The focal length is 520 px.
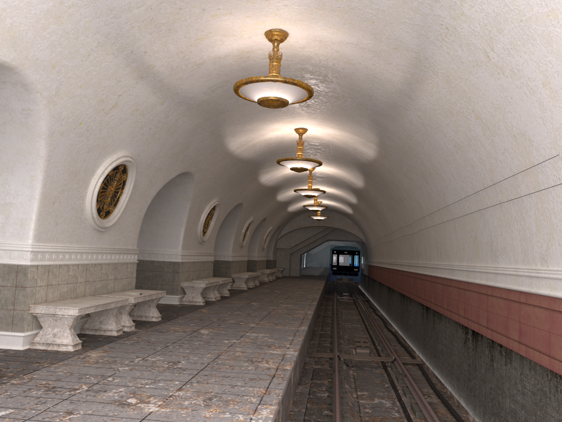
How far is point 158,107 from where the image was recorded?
24.7 ft

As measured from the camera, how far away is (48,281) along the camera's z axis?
6.47 meters

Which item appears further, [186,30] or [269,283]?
[269,283]

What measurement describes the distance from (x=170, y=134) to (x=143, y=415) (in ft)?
18.3

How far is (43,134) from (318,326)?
12704mm

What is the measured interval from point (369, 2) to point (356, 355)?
8.41 meters

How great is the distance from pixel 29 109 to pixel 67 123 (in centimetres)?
56

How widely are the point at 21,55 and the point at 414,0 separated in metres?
3.67

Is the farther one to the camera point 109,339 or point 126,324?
point 126,324

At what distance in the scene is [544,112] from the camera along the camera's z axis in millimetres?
4302

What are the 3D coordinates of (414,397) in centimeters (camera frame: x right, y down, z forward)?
(213, 298, 824)

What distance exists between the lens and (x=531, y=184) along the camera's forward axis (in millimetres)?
5062

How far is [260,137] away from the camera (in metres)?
11.5

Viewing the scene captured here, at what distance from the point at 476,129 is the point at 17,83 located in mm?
4931

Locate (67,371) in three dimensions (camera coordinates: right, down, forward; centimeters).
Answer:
(-208, 157, 504)

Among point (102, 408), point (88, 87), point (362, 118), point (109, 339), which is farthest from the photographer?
point (362, 118)

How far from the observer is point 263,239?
25010 millimetres

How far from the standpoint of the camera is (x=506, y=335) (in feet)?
19.8

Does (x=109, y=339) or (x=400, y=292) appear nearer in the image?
(x=109, y=339)

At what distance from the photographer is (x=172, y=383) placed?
188 inches

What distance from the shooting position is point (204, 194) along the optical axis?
12.5 metres

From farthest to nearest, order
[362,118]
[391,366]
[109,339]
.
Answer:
[391,366], [362,118], [109,339]

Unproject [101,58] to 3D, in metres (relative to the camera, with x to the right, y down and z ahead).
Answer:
(-1.98, -1.67, 5.69)
